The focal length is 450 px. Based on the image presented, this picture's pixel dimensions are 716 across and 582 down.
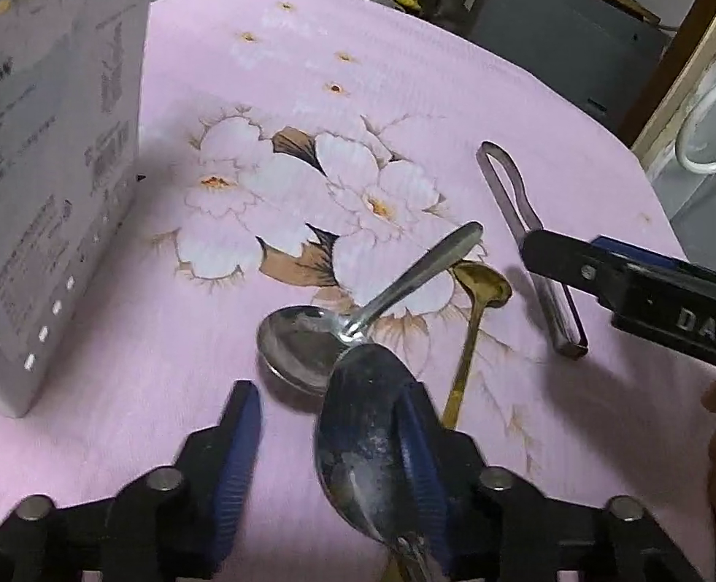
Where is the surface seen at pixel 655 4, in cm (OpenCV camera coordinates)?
(90.4, -83.4, 90.9)

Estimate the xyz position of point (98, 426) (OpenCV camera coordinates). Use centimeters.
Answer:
(-7.1, 3.8, 10.5)

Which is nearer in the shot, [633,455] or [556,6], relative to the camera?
[633,455]

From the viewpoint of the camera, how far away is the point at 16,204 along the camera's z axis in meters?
0.073

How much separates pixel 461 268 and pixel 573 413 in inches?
3.11

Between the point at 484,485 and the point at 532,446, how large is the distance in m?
0.084

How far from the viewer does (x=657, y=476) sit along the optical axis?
15.8cm

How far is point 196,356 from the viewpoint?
0.129 m

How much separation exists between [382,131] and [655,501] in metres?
0.233

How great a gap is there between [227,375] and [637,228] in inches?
12.29

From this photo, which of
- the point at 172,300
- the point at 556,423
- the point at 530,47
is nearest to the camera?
the point at 172,300

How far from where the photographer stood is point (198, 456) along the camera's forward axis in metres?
0.084

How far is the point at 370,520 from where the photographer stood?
11.0 centimetres

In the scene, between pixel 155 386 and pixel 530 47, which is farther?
pixel 530 47

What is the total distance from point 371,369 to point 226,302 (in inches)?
2.14

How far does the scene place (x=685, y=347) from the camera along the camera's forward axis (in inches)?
4.25

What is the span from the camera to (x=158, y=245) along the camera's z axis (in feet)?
0.487

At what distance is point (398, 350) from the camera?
156mm

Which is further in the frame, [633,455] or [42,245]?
[633,455]

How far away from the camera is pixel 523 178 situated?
266 millimetres

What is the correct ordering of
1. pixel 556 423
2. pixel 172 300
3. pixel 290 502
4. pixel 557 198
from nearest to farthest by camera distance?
pixel 290 502 → pixel 172 300 → pixel 556 423 → pixel 557 198

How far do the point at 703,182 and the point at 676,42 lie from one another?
0.908 feet

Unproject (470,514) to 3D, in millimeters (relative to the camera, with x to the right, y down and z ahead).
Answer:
(21, 41, 74)
